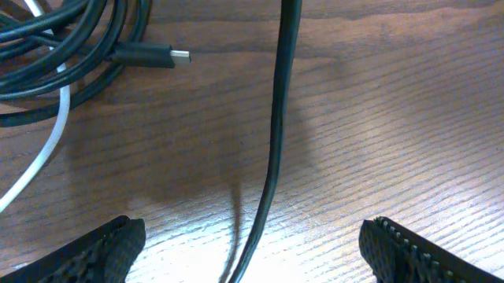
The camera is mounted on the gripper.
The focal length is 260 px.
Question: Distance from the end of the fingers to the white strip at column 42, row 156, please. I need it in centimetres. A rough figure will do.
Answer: 9 centimetres from the fingertips.

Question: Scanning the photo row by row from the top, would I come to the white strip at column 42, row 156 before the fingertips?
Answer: Yes.

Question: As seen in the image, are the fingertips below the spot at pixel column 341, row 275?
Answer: No.

